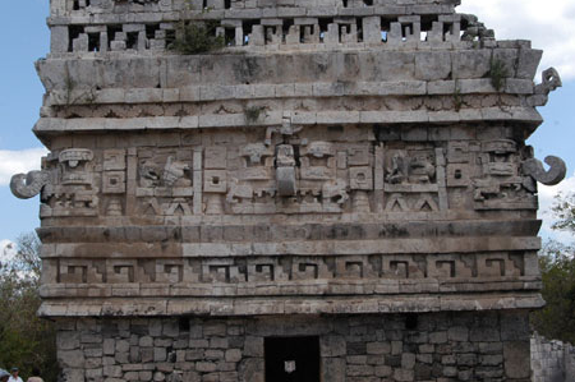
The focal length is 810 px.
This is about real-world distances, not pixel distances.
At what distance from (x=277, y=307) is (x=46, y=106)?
4.07m

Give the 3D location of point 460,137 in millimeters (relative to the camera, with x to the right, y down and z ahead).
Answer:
(2274, -705, 10537)

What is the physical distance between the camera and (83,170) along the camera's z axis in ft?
35.0

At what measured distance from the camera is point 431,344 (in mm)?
10109

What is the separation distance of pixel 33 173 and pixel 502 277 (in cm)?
619

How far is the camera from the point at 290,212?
10.4m

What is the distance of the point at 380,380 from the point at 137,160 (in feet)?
13.8

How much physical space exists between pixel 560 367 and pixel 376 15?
1534cm

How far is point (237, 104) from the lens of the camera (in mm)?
10609

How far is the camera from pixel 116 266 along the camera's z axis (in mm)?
10393

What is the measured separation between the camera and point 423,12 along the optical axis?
10.9m

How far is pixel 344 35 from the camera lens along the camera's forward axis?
1090cm

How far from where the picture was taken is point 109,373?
33.3 feet

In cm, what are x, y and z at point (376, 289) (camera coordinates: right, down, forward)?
(111, 123, 1008)

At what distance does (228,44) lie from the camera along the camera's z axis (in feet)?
36.2

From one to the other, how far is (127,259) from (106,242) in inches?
14.1

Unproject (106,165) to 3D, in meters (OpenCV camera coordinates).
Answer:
(-2.39, -0.34, 10.68)

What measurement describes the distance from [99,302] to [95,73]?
3025 millimetres
